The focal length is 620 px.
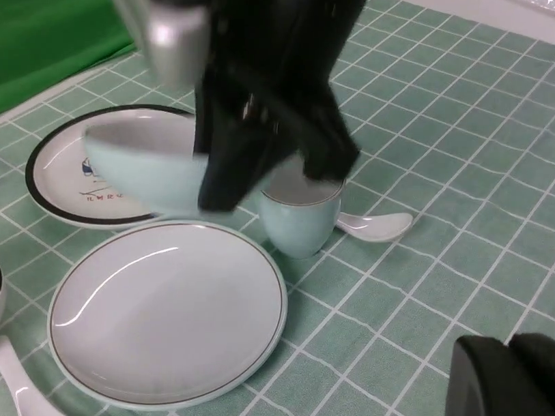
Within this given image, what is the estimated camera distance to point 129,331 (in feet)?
1.52

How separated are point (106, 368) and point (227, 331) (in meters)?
0.09

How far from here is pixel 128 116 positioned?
65.9 cm

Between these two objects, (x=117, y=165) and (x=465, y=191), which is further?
(x=465, y=191)

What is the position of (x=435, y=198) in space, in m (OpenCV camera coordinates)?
(0.150, -0.009, 0.590)

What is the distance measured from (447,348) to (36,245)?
14.02 inches

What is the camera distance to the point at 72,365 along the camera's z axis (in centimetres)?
42.9

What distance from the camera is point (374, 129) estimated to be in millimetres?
674

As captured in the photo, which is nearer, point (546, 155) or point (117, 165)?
point (117, 165)

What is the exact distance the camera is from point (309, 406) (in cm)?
42.7

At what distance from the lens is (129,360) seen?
0.45 meters

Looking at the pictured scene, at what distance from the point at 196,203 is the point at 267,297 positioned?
16.2cm

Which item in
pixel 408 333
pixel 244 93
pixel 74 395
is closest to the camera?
pixel 244 93

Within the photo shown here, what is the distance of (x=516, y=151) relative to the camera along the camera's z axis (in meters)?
0.64

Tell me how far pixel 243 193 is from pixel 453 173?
0.34 meters

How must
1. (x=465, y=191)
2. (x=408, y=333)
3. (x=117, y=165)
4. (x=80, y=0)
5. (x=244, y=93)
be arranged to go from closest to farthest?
(x=244, y=93) → (x=117, y=165) → (x=408, y=333) → (x=465, y=191) → (x=80, y=0)

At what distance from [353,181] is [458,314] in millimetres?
177

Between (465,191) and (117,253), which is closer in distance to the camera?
(117,253)

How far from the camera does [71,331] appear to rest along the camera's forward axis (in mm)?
456

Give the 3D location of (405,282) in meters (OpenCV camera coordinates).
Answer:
(0.106, 0.062, 0.511)

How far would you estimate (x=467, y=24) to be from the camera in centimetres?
85.2

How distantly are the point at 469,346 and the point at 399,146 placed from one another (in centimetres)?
55.5

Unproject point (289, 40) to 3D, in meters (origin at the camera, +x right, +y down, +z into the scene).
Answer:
(0.005, -0.073, 0.271)
